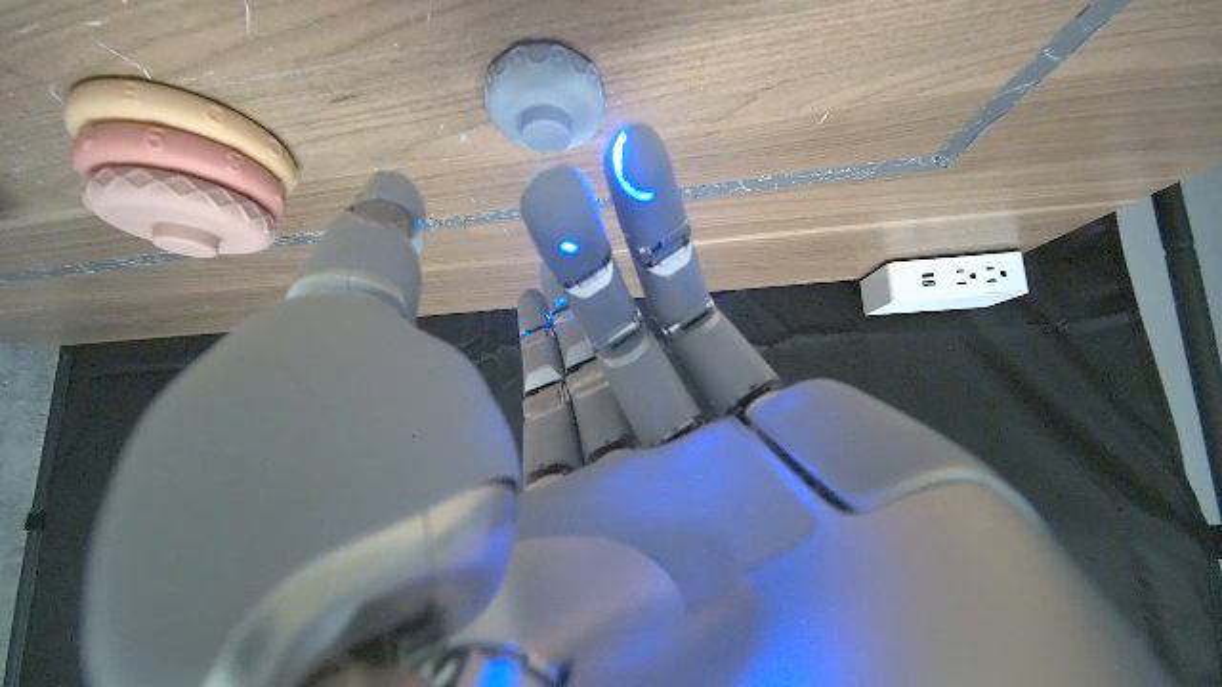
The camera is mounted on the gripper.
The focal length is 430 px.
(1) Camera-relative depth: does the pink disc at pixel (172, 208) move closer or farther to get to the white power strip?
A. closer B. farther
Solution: B
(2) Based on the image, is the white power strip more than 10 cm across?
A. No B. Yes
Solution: A
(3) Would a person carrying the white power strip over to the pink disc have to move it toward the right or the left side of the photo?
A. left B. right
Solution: A
